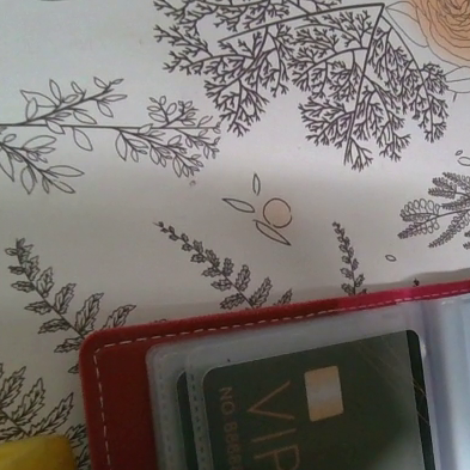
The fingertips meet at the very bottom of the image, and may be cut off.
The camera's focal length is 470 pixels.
(1) Which way and how far, horizontally and vertically, to line the fingers up with the black card near [315, 451]? Answer in a sentence.
Solution: The gripper is lined up with the black card near [315, 451] once it moves 0.3 cm to the right and 0.7 cm down.
(2) how far ahead along the gripper direction is the black card near [315, 451]
Answer in a sentence.
Solution: Moving straight along its axis, the tool tip reaches the level of the black card near [315, 451] after 0.6 cm.
